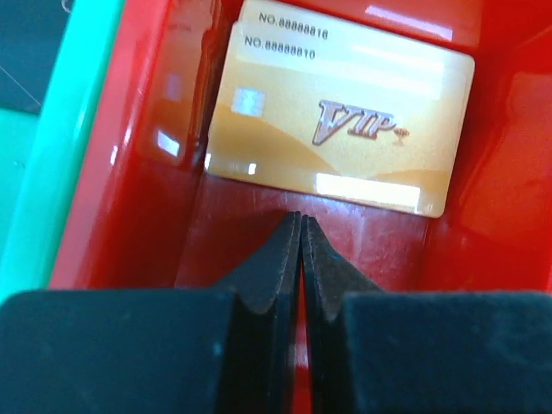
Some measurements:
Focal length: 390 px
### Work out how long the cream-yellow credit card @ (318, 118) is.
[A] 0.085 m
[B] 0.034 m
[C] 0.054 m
[A]

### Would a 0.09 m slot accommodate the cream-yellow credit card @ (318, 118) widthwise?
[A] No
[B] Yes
[B]

